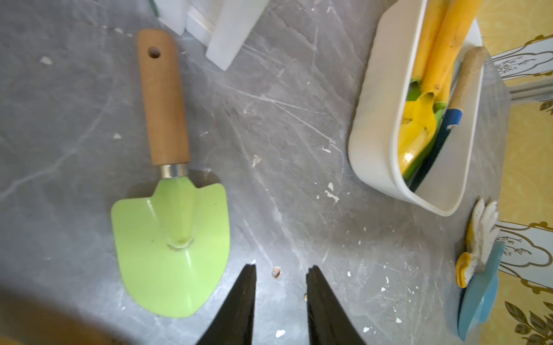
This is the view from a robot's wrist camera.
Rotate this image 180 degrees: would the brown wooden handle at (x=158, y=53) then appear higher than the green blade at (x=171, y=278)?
no
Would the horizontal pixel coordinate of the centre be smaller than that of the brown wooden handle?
no
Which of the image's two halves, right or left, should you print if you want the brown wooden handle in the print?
left
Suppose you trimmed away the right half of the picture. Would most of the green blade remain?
yes
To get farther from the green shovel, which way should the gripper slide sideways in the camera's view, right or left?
right
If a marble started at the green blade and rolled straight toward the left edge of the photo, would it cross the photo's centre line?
no
